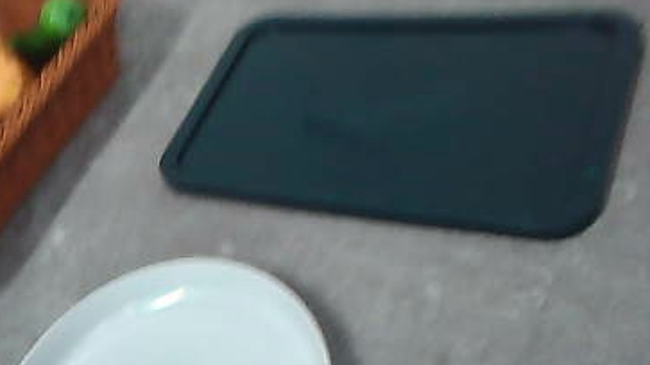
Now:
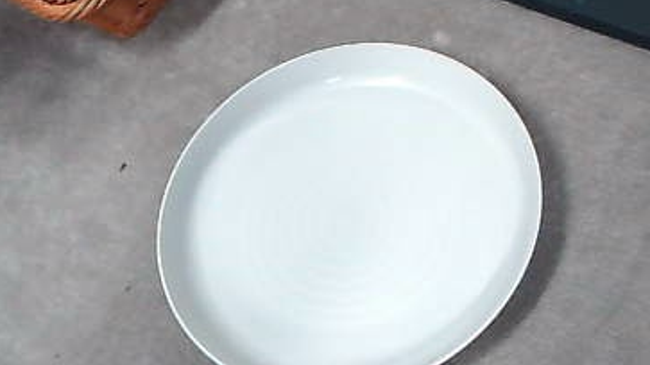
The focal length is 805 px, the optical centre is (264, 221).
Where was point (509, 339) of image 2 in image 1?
out of view
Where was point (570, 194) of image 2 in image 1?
[359, 358]
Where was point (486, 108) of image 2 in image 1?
[271, 299]
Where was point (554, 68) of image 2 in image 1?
[324, 254]
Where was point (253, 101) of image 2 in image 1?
[64, 339]
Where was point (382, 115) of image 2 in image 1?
[185, 326]
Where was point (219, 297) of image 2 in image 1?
out of view
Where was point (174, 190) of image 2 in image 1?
out of view
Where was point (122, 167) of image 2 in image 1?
out of view
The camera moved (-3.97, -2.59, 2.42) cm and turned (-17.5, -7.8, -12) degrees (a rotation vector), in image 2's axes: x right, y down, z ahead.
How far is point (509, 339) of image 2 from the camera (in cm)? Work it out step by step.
Match in image 1: out of view, so can't triangulate
Depth by eye ~ 34.4 cm
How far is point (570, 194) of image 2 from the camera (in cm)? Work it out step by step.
Match in image 1: (359, 358)
Lens distortion: small
Without the rotation = (359, 358) rotated by (17.5, 7.8, 12) degrees = (466, 141)
Parallax in x = 466 - 570 = -104 px
Pixels from centre = 466 - 264 = 202 px
Depth = (focal length * move right - pixels from centre * move ahead) / parallax = (805 * (-3.97) - 202 * 2.42) / (-104) = (-3195.85 - 488.84) / (-104) = -3684.69 / (-104) = 35.4 cm
